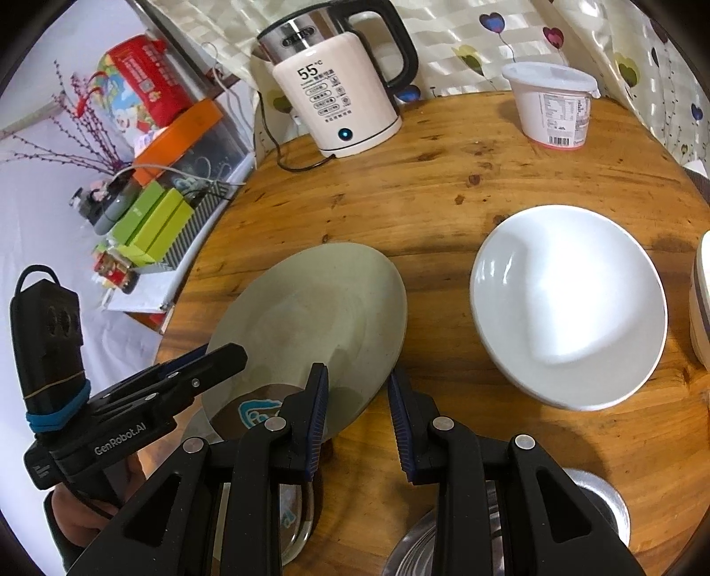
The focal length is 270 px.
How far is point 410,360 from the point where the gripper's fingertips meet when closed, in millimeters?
63

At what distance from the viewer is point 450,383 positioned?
0.525ft

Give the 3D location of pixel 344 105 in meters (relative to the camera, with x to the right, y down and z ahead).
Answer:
(-0.013, -0.262, 0.298)

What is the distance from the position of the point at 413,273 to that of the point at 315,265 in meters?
0.082

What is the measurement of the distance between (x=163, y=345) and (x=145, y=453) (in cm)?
16.8

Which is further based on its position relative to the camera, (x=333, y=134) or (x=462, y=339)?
(x=333, y=134)

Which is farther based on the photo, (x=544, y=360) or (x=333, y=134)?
(x=333, y=134)

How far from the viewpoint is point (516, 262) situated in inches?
5.03

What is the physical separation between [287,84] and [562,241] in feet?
1.221

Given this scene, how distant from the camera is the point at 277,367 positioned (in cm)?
15.9

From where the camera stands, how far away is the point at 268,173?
1.551ft

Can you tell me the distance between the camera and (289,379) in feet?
0.495

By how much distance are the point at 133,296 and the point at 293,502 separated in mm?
686

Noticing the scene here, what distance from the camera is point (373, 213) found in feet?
0.892

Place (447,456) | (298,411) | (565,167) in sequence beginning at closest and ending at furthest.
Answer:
1. (447,456)
2. (298,411)
3. (565,167)

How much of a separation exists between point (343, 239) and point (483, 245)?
16.5cm

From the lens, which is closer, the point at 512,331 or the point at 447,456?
the point at 447,456

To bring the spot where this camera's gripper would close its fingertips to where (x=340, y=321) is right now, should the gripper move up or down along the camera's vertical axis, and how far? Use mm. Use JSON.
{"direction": "up", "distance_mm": 25}

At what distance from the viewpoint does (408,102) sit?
1.340 ft

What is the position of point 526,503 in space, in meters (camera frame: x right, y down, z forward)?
(0.041, 0.048, 0.041)

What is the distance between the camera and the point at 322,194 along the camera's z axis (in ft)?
1.096

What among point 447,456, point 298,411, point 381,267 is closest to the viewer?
point 447,456

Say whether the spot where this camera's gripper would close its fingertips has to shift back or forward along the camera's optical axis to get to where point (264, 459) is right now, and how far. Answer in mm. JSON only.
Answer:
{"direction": "back", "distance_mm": 68}

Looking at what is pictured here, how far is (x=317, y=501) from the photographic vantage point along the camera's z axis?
151 millimetres

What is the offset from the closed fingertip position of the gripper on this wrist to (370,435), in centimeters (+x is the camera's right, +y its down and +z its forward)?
(0.9, 5.2, 3.5)

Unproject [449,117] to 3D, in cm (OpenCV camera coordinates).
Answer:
(14.4, -27.9, 32.7)

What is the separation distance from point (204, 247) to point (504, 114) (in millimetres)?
534
